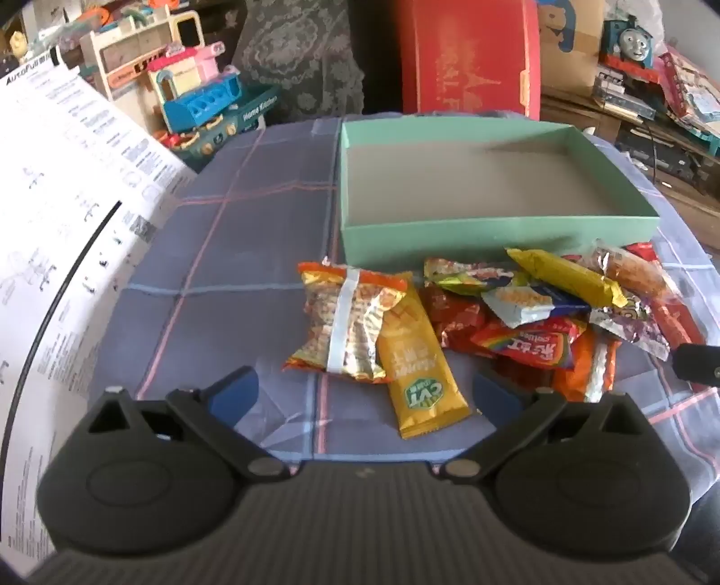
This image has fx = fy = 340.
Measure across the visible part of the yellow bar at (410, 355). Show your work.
Physical size ≈ 4.6 cm
Opposite edges: (384, 367), (438, 343)
Apparent size = √((438 - 384)² + (367 - 343)²) = 59 px
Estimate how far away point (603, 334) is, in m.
0.235
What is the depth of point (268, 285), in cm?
32.4
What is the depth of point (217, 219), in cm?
40.3
